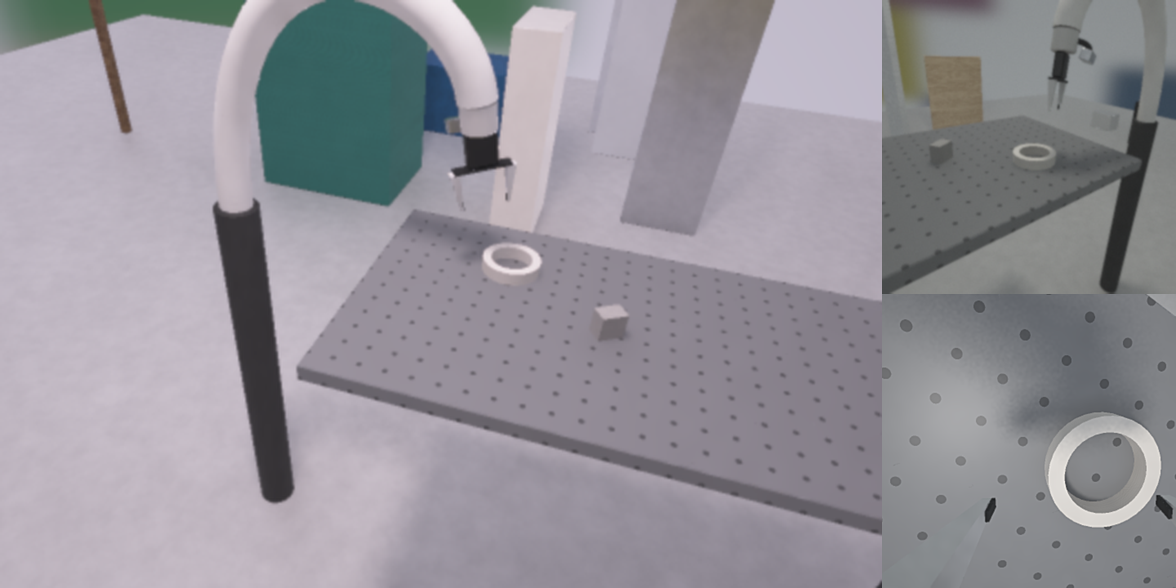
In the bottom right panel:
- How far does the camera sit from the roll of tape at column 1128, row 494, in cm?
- Approx. 25.1 centimetres.
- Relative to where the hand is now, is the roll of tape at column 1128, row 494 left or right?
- Right.
